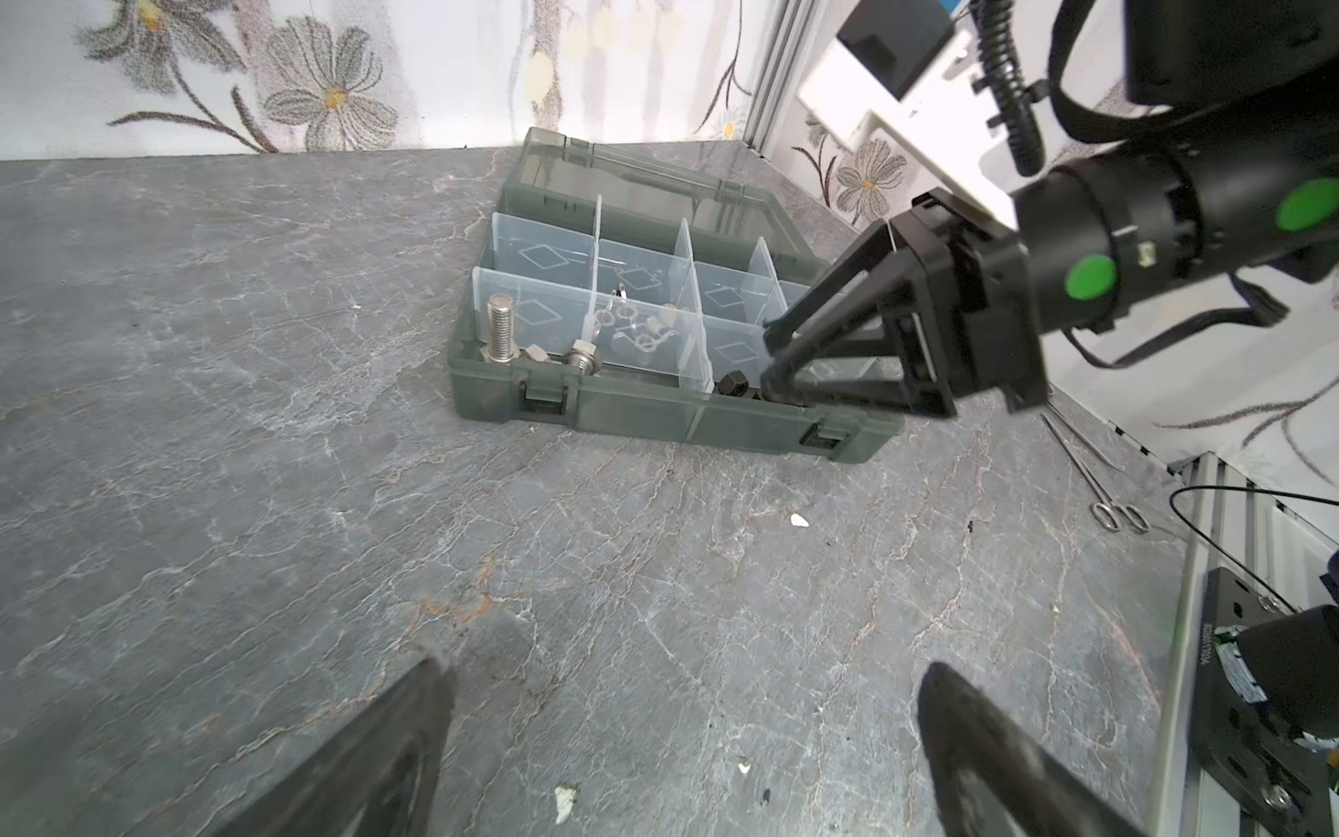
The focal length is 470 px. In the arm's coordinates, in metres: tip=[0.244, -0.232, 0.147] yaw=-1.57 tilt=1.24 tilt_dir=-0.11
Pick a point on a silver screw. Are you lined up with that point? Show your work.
Silver screw: pixel (504, 326)
Spot straight below the gripper: (585, 780)
Error right in the picture: about -0.081 m
Error up in the picture: about 0.199 m
Picture right, in the arm's axes = (cos(yaw), sin(yaw)) = (cos(-1.57), sin(-1.57)) = (0.001, -1.000)
Picture up, in the arm's axes = (-sin(yaw), cos(yaw)) = (1.000, 0.001)
Move = error right * picture right + error up * picture up = -0.081 * (0.001, -1.000) + 0.199 * (1.000, 0.001) = (0.199, 0.081) m
Target = tip + move = (0.244, -0.232) + (0.199, 0.081) = (0.443, -0.151) m
Length of the move = sqrt(0.199^2 + 0.081^2) = 0.215 m
Lined up (within 0.02 m)? 0.215 >= 0.02, so no
